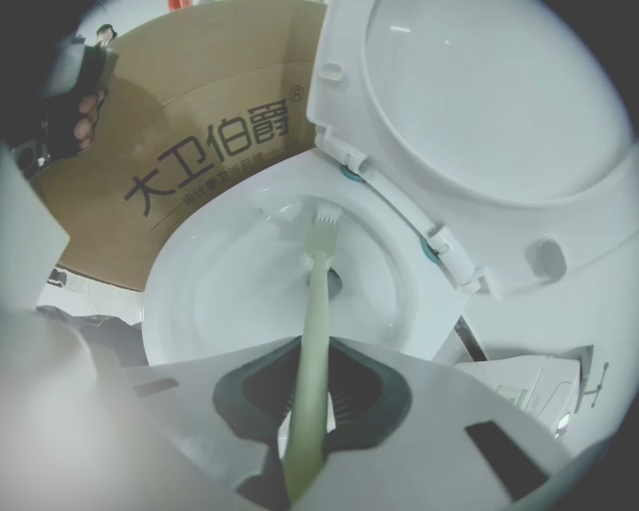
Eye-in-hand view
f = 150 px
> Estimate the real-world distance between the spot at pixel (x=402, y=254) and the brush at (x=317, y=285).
Roughly 12.6 cm in a straight line.
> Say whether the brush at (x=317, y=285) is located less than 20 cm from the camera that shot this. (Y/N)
Y
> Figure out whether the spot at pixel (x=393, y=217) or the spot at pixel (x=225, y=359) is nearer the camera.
The spot at pixel (x=225, y=359), I think.
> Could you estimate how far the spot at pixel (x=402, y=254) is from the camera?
Somewhere near 18.2 cm.
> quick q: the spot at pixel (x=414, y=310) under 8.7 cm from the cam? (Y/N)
N
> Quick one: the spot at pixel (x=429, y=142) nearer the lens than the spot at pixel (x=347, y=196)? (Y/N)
Y
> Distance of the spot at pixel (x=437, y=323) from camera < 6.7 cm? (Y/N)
N
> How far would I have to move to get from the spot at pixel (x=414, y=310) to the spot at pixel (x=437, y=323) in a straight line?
Roughly 3.8 cm in a straight line.
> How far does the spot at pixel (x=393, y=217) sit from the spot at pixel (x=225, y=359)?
Somewhere around 23.0 cm.
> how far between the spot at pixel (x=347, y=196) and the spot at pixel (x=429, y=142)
Close to 12.2 cm.
